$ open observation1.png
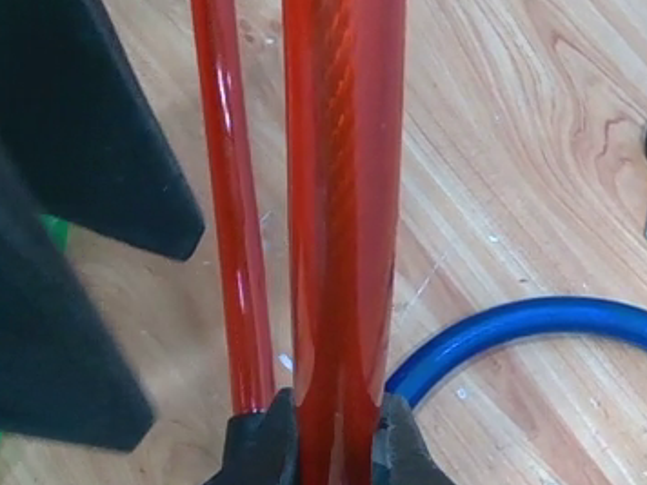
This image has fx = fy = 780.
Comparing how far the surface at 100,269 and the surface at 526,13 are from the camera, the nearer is the surface at 100,269.
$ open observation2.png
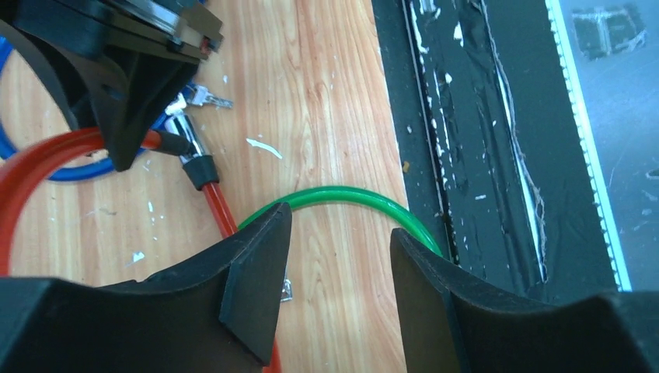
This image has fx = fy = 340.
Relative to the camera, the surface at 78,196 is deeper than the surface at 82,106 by 4.8 in.
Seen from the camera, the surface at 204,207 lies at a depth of 10.9 in.
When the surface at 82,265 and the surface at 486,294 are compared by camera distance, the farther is the surface at 82,265.
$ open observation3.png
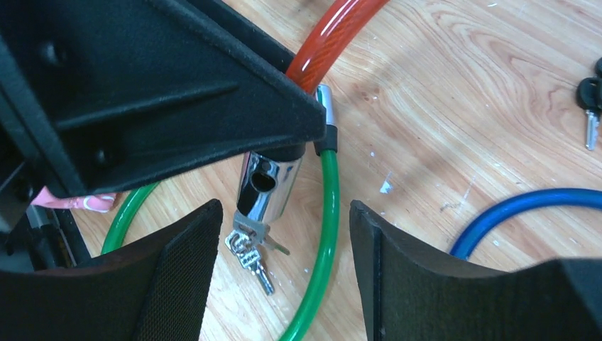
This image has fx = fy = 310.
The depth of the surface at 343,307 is 8.2 in.
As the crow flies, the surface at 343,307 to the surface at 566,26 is 11.2 in.
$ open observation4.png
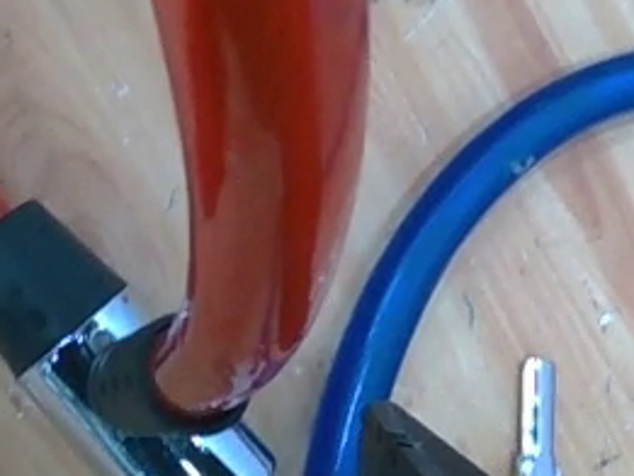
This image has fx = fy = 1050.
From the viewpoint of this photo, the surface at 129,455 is 6.1 in away.
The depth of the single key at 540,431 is 8.1 in.
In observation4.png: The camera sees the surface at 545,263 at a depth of 8.5 in.
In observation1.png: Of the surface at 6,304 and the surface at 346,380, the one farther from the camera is the surface at 6,304.
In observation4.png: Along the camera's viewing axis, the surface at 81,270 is 6.3 in out.
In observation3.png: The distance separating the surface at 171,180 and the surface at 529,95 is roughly 11.8 in.
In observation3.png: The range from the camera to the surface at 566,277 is 1.3 in.
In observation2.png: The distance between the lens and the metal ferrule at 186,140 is 10.2 in.
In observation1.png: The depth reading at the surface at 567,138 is 11.4 in.
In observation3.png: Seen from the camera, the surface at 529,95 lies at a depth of 9.2 in.
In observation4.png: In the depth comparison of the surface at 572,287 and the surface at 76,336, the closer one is the surface at 76,336.
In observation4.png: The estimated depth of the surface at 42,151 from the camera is 7.3 in.
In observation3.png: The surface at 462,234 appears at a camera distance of 8.0 in.
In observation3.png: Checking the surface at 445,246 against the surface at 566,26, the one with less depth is the surface at 445,246.
